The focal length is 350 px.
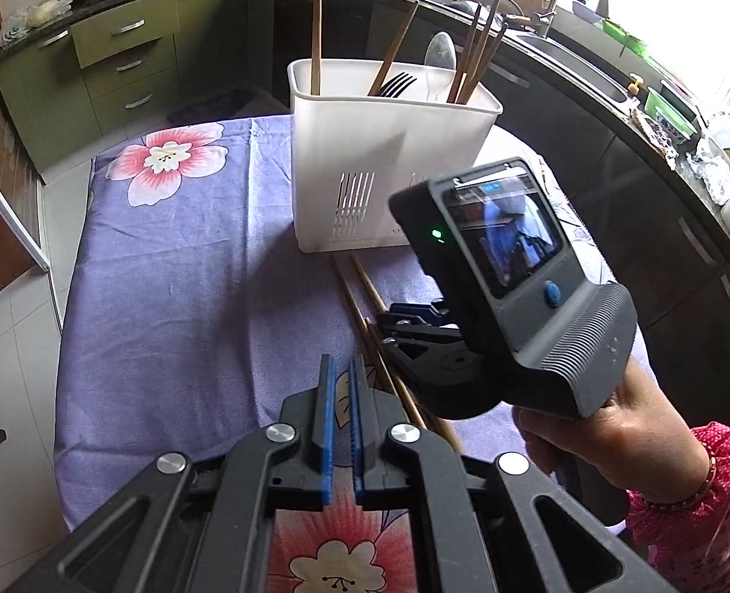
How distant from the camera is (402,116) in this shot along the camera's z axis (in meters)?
0.193

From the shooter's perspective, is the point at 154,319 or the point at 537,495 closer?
the point at 537,495

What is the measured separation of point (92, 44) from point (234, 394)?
5.162 ft

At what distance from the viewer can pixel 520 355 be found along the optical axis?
0.121m

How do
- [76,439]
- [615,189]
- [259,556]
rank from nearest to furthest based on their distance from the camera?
1. [259,556]
2. [76,439]
3. [615,189]

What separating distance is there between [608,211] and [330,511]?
0.858m

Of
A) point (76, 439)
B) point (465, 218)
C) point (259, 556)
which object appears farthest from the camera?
point (76, 439)

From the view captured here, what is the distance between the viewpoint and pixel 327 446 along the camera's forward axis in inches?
3.11

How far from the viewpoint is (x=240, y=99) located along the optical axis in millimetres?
1619

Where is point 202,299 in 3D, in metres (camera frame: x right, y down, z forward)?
(-0.137, 0.003, 0.269)

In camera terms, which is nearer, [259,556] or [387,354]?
[259,556]

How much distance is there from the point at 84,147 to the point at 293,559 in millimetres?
1948

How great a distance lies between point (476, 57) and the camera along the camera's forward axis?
0.689ft

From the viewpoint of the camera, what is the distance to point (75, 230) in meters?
1.069

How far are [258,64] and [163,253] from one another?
1705 mm

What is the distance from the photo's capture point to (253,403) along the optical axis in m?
0.236

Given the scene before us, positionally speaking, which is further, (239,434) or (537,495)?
(239,434)

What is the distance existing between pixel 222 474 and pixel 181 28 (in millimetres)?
1836

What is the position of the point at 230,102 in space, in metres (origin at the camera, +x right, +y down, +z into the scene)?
(-0.732, -1.072, 1.592)

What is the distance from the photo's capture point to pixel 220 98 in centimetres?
158.7

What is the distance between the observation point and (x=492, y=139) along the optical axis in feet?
1.561

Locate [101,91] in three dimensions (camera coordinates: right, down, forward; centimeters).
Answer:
(-121.5, -95.1, 104.6)

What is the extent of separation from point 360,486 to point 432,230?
0.327ft
